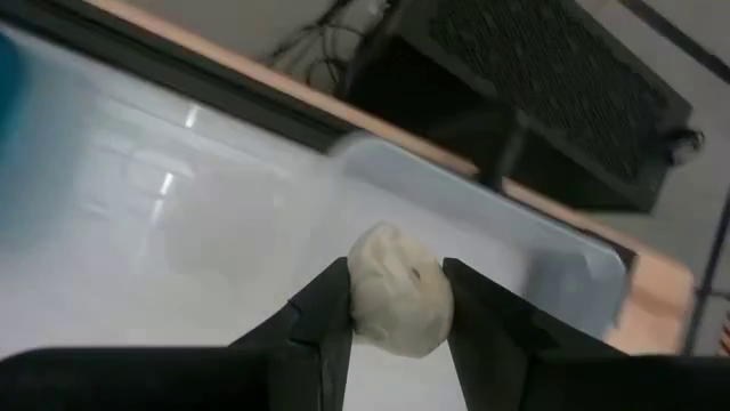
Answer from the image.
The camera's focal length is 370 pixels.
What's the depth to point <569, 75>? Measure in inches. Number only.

25.5

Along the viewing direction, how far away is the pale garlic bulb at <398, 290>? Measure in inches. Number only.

3.5

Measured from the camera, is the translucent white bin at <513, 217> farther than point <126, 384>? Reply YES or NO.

YES.

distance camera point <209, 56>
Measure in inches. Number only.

7.3

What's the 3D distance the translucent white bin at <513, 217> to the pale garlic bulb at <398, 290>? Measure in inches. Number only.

5.2

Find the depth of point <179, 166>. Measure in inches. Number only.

7.7

